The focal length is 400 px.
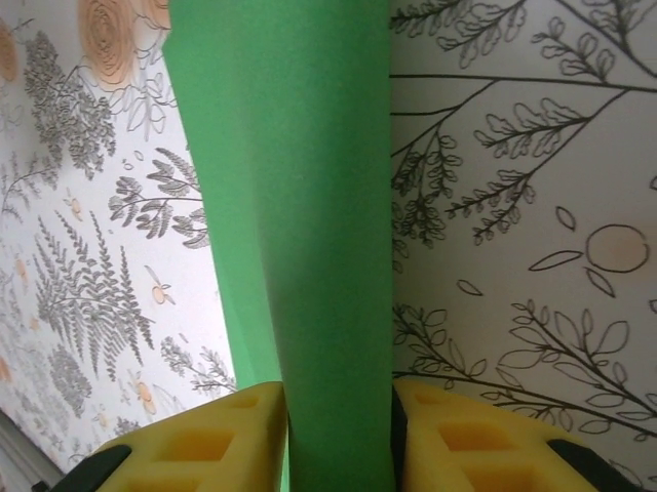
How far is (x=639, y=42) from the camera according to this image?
6.1 cm

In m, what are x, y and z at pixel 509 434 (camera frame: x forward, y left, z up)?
(0.065, -0.029, -0.031)

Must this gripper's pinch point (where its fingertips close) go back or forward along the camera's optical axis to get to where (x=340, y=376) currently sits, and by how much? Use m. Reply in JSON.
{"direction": "back", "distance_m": 0.023}

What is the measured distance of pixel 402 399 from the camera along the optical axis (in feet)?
0.256

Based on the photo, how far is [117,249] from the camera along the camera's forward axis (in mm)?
182

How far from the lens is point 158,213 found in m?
0.155

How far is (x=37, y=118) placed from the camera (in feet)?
0.659

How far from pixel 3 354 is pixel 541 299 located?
1.565 ft

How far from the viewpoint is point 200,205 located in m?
0.137

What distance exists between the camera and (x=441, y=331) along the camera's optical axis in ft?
0.307

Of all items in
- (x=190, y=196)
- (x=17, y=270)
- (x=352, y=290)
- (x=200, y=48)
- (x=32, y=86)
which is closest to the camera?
(x=352, y=290)

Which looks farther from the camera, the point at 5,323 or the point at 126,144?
the point at 5,323

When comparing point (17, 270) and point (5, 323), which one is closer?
point (17, 270)

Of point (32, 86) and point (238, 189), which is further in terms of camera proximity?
point (32, 86)

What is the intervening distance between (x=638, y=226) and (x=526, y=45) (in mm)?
36

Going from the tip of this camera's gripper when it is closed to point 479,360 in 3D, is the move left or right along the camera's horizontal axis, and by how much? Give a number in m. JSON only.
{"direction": "right", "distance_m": 0.032}

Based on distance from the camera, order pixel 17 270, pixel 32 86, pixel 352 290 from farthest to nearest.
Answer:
pixel 17 270
pixel 32 86
pixel 352 290

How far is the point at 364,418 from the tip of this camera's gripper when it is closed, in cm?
2.1

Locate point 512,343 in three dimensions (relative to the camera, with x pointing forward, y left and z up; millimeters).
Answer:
(84, -38, -21)

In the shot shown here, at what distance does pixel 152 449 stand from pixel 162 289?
11.4 cm

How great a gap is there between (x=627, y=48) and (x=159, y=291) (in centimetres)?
16.7

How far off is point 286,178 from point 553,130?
48 mm

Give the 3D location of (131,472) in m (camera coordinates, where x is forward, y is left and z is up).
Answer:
(0.056, 0.028, -0.032)

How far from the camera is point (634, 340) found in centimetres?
7.1

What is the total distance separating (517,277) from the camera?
80 millimetres

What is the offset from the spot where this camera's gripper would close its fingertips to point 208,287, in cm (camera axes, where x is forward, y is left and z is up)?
(5.3, 4.6, 2.0)

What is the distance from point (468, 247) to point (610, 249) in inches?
0.99
